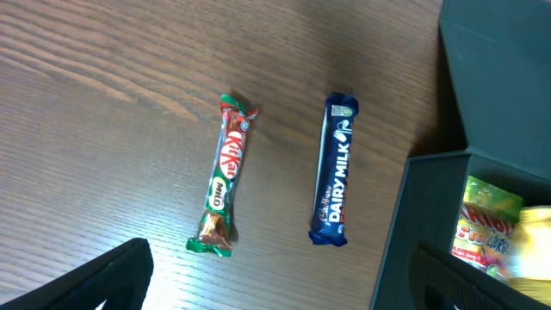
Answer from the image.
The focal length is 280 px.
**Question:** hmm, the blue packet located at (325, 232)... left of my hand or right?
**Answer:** Right.

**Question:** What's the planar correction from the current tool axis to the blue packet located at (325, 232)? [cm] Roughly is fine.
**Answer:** 4 cm right, 11 cm down.

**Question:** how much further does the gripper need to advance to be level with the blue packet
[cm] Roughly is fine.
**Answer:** 13 cm.

